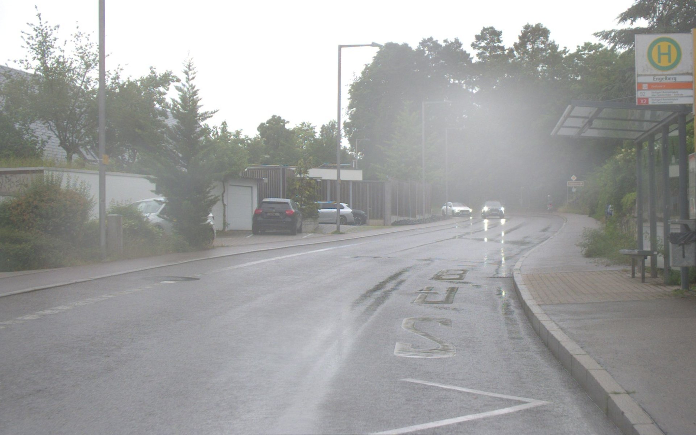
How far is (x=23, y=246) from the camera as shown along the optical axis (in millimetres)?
25632

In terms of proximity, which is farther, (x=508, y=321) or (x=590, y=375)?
(x=508, y=321)

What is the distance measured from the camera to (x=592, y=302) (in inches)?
623

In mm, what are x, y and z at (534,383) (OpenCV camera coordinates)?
(1578, 1415, 10359)

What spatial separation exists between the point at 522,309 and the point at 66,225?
13.2 m

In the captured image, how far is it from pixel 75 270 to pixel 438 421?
631 inches

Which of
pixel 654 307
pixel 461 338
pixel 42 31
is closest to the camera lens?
pixel 461 338

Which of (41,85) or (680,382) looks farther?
(41,85)

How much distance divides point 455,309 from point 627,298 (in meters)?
2.34

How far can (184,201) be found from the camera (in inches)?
1348

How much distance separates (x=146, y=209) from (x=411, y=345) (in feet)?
63.3

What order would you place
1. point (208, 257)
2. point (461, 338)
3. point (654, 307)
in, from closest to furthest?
point (461, 338) → point (654, 307) → point (208, 257)

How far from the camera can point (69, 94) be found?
4584 centimetres

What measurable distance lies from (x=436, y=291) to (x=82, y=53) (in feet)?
95.3

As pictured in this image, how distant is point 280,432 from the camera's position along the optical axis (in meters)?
8.07

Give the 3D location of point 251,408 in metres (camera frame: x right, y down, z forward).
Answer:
(-0.68, 1.41, 9.00)

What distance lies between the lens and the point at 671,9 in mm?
56669

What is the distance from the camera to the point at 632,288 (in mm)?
17525

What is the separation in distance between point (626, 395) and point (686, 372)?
101 centimetres

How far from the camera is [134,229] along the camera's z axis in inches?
1181

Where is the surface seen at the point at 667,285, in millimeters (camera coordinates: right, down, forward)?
(4645, 1043, 17938)

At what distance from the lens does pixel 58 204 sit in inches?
1057

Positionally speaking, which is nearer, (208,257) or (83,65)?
(208,257)
